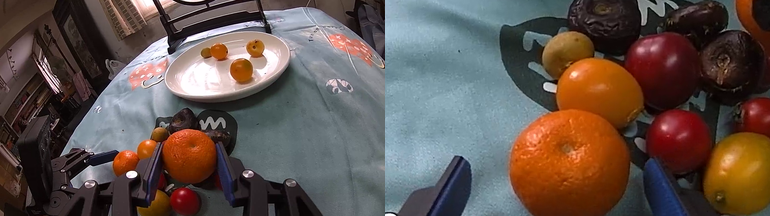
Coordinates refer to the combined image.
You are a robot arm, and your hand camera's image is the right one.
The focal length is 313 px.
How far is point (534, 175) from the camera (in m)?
0.10
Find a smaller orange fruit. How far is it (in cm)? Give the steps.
Location: (600, 90)
Opposite edges: (560, 77), (643, 104)
Span in the image = sqrt((643 - 560)^2 + (104 - 77)^2) = 87 px
Real span: about 4.0 cm
Distance from the camera = focal length * real span / span in the image = 313 * 4.0 / 87 = 14.4 cm
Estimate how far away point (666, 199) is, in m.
0.09
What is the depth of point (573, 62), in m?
0.16
